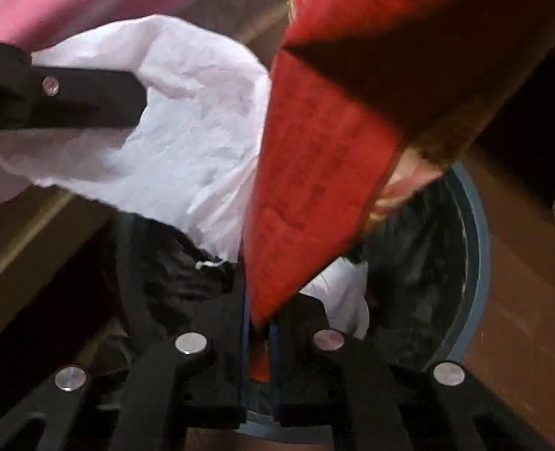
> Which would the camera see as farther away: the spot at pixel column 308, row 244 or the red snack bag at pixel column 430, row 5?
spot at pixel column 308, row 244
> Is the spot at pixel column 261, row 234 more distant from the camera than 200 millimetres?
no
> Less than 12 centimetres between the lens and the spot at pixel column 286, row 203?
yes
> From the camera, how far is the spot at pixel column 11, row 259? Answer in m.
0.316
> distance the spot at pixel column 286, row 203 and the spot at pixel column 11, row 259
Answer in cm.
35.8
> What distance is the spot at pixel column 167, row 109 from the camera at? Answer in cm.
12.5
